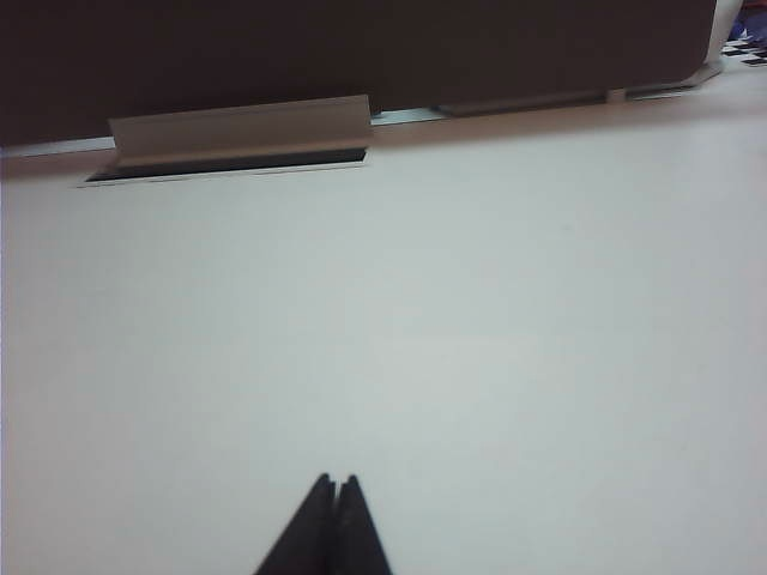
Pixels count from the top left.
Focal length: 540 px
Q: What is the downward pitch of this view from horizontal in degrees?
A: 32°
